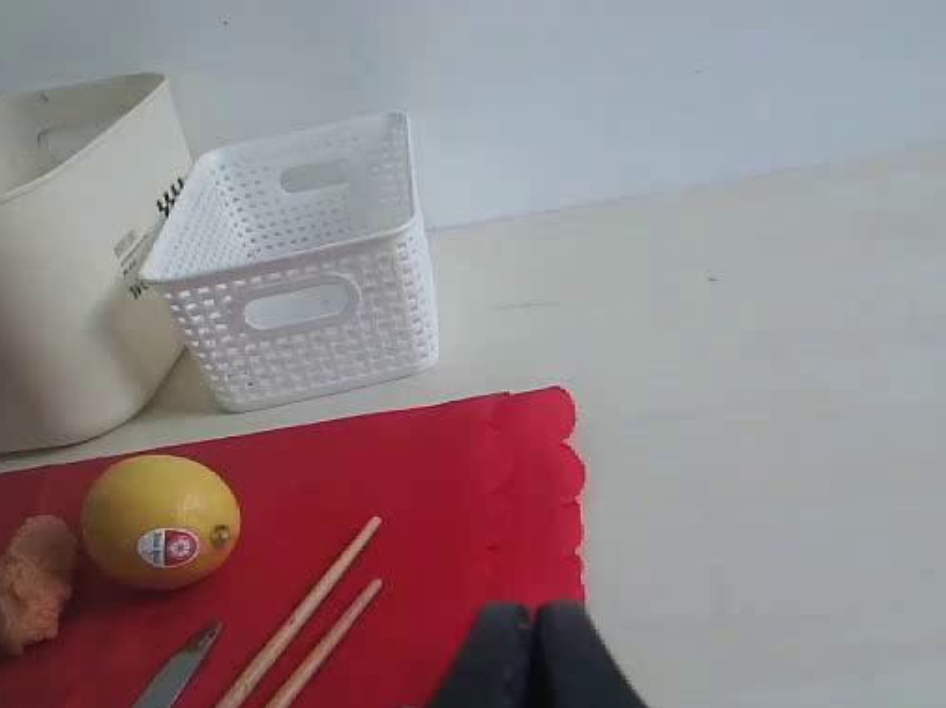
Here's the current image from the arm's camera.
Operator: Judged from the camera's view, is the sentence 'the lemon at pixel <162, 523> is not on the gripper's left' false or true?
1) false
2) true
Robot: 1
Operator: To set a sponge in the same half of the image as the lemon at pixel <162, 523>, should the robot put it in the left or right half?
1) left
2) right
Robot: 1
